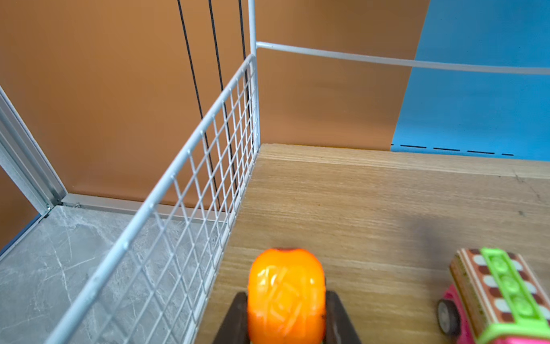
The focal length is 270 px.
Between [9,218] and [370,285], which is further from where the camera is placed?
[9,218]

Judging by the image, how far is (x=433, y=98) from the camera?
0.326 metres

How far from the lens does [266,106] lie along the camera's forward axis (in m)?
0.374

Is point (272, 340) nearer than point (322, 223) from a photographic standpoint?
Yes

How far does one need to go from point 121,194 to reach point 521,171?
1.970ft

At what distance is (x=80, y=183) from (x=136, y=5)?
37.8 centimetres

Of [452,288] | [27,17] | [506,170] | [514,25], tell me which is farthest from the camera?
[27,17]

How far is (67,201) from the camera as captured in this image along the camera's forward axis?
0.545 m

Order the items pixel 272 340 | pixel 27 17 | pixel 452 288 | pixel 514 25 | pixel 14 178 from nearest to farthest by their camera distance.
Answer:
pixel 272 340 < pixel 452 288 < pixel 514 25 < pixel 27 17 < pixel 14 178

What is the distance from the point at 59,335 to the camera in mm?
62

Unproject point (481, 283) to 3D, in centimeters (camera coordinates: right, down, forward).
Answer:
(7.7, 3.8, 10.1)

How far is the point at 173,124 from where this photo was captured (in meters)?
0.420

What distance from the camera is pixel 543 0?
24.5cm

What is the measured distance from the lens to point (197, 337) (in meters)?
0.123

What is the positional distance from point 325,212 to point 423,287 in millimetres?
61

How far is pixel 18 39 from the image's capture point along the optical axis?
1.224 feet

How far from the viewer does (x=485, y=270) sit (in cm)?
10.3

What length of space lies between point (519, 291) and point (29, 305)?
1.731ft

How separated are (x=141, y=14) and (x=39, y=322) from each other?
0.391 metres

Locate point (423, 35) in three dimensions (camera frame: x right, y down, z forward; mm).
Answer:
(166, -142, 283)

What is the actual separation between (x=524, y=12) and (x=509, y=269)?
11.48 inches

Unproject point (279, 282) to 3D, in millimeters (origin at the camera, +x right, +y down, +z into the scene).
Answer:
(2, 31, 84)

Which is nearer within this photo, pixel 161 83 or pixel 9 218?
pixel 161 83
